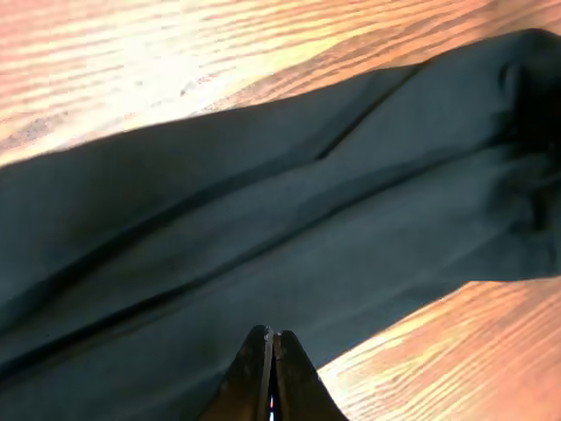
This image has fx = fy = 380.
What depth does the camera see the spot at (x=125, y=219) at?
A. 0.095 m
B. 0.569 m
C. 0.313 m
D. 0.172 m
D.
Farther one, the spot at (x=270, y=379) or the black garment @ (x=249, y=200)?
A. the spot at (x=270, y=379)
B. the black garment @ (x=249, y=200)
B.
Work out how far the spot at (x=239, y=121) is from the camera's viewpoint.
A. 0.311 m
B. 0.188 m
B.
